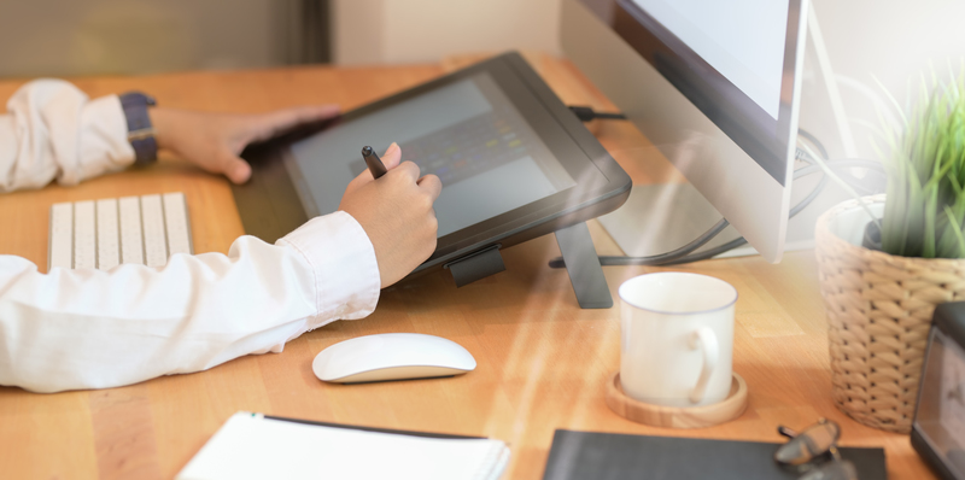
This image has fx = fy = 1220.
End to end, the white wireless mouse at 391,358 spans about 0.11 m.
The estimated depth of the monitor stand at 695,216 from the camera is 1.03 m.
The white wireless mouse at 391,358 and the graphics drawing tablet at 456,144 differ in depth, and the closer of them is the white wireless mouse.
